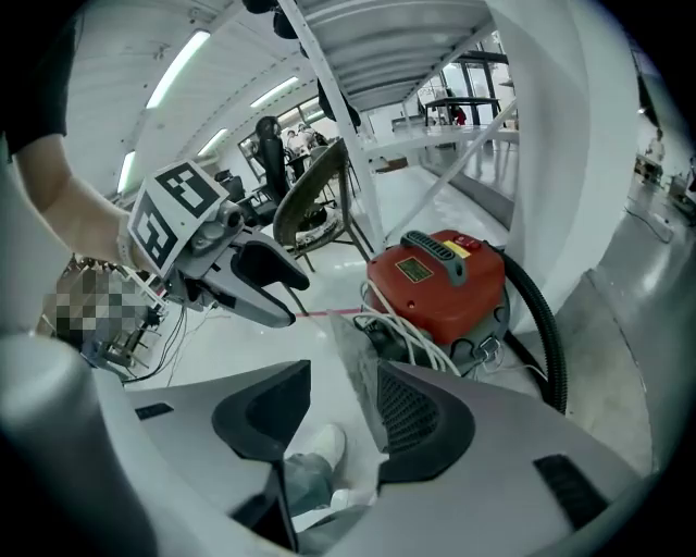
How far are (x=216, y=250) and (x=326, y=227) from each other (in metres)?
0.522

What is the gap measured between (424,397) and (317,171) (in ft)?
1.689

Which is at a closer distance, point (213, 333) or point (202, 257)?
point (202, 257)

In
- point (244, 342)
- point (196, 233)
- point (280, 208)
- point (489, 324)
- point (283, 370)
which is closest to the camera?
point (283, 370)

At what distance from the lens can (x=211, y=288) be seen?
0.433 feet

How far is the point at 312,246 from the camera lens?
59.3 centimetres

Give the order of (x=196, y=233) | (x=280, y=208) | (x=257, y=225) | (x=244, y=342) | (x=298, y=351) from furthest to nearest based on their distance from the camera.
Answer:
1. (x=257, y=225)
2. (x=244, y=342)
3. (x=298, y=351)
4. (x=280, y=208)
5. (x=196, y=233)

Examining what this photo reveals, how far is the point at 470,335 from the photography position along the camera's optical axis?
0.229 m

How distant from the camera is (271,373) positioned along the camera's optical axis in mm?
74

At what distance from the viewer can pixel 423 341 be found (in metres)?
0.206

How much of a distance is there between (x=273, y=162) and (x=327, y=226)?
0.989 meters

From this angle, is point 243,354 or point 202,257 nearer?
point 202,257

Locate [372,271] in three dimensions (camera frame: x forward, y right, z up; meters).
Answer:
(0.303, 0.048, 0.016)

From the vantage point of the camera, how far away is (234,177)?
5.855ft

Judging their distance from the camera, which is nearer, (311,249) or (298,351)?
(311,249)

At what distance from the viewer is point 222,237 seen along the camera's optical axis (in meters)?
0.144

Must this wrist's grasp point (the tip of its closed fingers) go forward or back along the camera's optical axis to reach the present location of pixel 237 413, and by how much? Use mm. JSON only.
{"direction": "back", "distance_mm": 63}

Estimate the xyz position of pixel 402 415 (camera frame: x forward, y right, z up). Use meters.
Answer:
(0.067, 0.029, -0.068)

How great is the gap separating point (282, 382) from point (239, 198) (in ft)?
8.758

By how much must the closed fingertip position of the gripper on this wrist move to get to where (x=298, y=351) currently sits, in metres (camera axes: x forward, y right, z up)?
(0.625, -0.222, -0.289)

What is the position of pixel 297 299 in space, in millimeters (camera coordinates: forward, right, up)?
(850, -261, -104)

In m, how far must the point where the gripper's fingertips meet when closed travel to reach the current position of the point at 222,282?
0.120

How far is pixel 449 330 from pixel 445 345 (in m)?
0.033

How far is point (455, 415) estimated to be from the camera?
4.0 cm

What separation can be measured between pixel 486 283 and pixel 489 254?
0.068 metres

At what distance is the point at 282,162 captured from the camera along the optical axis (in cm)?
112.5

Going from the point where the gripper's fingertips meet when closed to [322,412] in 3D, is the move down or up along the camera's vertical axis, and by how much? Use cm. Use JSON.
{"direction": "down", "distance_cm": 44.0}
